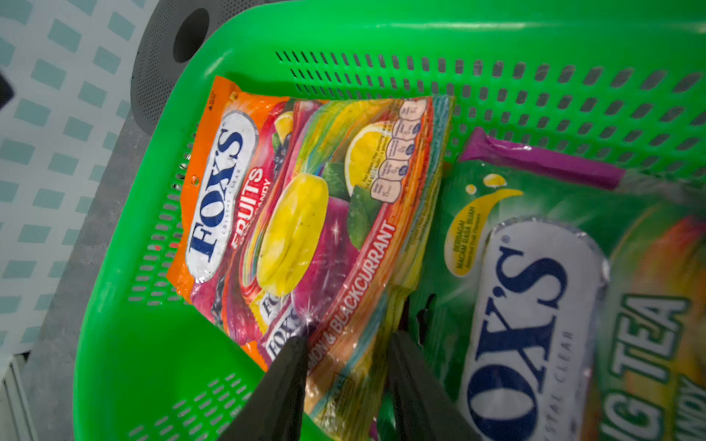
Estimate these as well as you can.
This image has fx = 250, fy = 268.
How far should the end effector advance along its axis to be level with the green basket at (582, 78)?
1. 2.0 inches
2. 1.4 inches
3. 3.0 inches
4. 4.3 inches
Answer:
2. 1.4 inches
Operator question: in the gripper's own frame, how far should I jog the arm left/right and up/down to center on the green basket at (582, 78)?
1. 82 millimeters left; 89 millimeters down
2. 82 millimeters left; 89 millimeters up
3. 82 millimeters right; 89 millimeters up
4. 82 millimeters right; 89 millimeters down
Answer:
3. 82 millimeters right; 89 millimeters up
